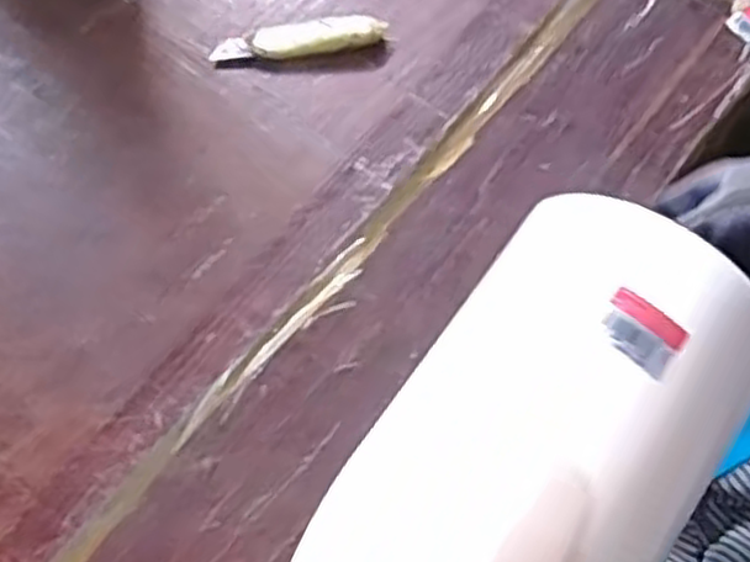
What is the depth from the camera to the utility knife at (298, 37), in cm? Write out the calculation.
Edges: (208, 56), (388, 26)
Real span across the view ≈ 11.9 cm
Apparent span = sqrt((388 - 208)^2 + (56 - 26)^2) = 182 px
Focal length ≈ 880 px
Distance from the camera = focal length * real span / apparent span = 880 * 11.9 / 182 = 57.5 cm
